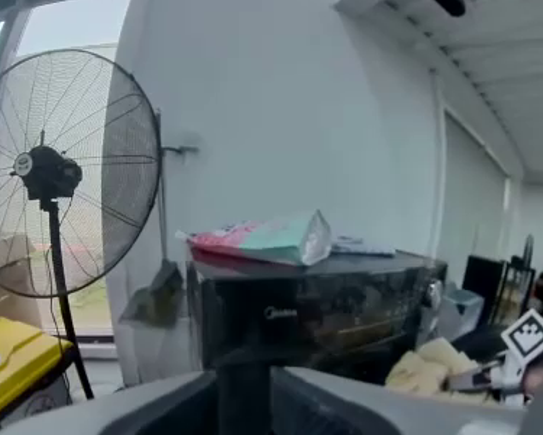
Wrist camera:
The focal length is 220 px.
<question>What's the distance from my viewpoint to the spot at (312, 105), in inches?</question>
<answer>It's roughly 45.4 inches from the lens.</answer>
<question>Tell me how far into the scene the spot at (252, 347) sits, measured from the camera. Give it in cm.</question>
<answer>Depth: 25.0 centimeters.</answer>
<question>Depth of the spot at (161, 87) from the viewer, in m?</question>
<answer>0.853 meters, roughly.</answer>
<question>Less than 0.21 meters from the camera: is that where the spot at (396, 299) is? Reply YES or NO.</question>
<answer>NO.</answer>
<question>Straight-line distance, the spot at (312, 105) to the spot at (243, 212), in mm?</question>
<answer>Just about 685 millimeters.</answer>
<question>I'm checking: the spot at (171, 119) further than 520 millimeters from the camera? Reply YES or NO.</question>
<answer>YES.</answer>
